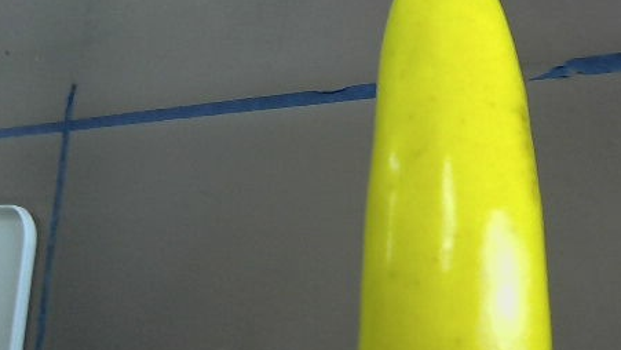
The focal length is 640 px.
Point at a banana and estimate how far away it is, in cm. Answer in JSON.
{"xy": [456, 335], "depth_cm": 12.1}
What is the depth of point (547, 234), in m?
0.33
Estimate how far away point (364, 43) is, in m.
0.42
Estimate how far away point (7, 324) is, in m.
0.57
